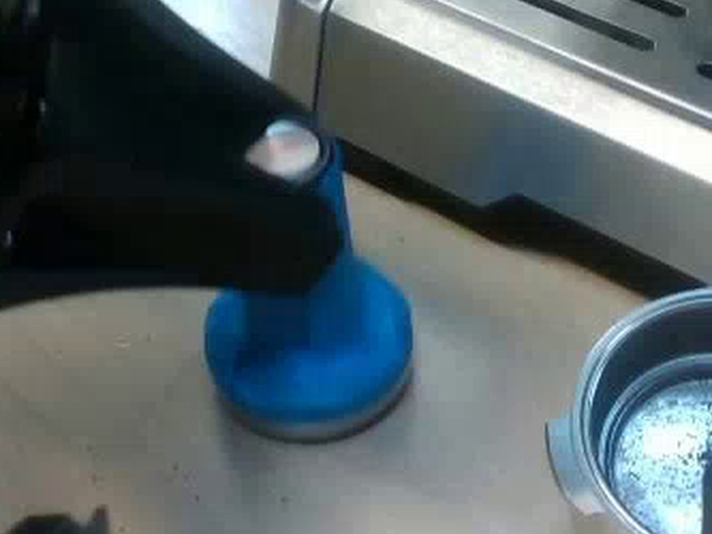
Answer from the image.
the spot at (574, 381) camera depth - 12.6 in
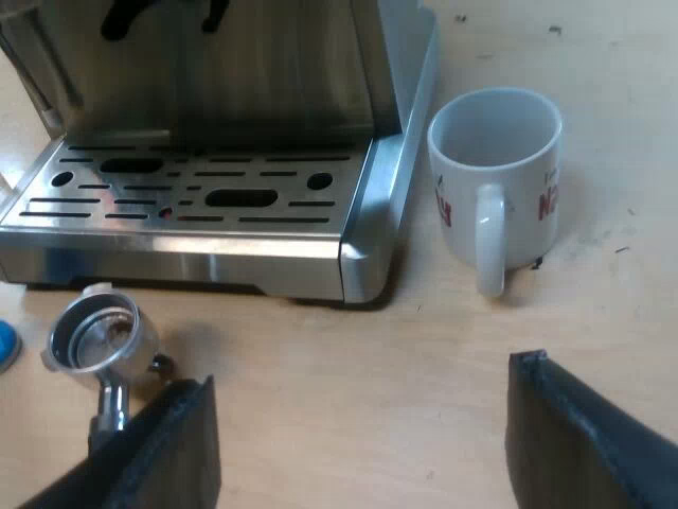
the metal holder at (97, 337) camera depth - 16.4 in
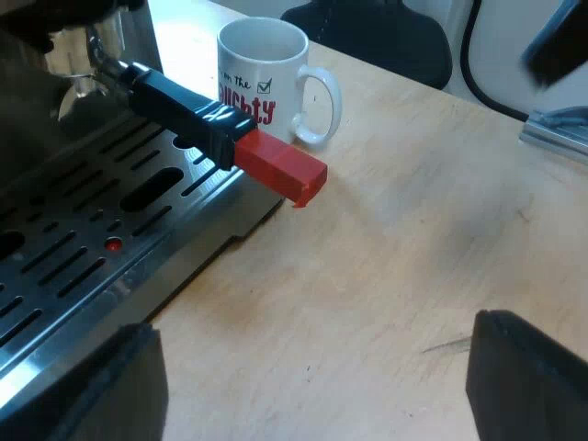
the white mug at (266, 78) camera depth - 18.7 in
